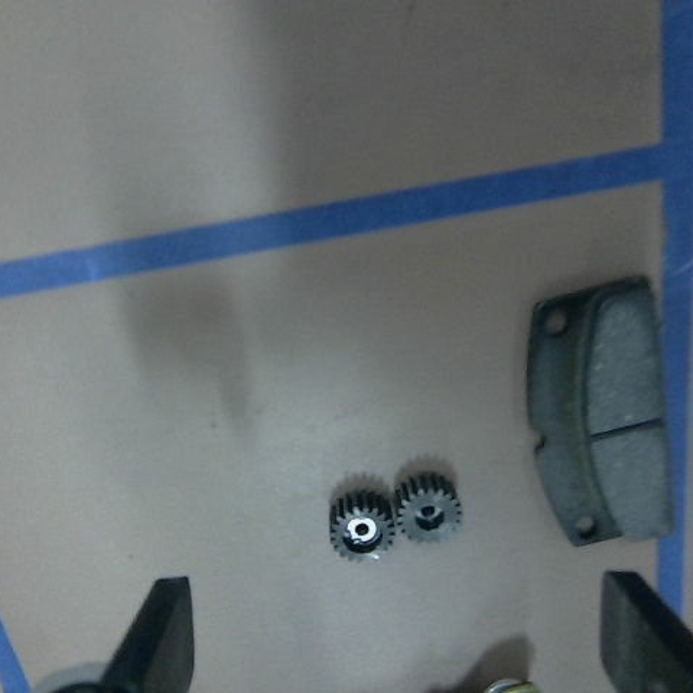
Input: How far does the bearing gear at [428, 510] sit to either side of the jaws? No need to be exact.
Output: 16 mm to the right.
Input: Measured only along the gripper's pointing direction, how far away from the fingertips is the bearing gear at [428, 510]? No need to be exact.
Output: 63 mm.
